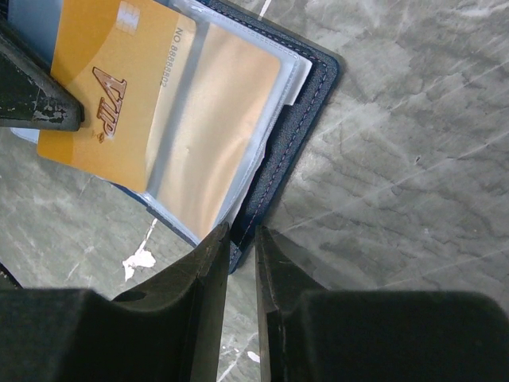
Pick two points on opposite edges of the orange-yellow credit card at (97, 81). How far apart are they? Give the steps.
Actual size ≈ 4.7 cm
Edge pixels: (51, 66), (157, 100)
Apparent size = √((157 − 51)² + (100 − 66)²) = 111 px
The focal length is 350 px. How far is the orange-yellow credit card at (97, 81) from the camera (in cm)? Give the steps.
Depth = focal length × actual size ÷ apparent size = 350 × 4.7 ÷ 111 = 14.8 cm
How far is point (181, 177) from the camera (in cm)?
15.9
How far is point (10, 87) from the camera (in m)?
0.141
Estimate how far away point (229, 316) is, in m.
0.177
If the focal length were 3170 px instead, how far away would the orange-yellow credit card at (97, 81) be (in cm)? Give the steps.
Depth = focal length × actual size ÷ apparent size = 3170 × 4.7 ÷ 111 = 134.2 cm
